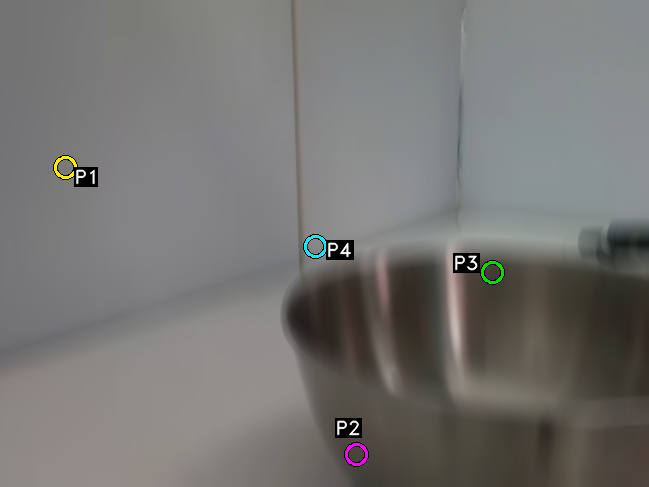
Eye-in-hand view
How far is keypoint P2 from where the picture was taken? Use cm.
25.5

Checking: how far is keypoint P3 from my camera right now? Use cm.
40.2

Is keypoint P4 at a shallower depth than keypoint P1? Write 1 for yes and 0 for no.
0

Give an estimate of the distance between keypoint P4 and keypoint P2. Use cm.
49.0

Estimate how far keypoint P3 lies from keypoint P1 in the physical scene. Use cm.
33.7

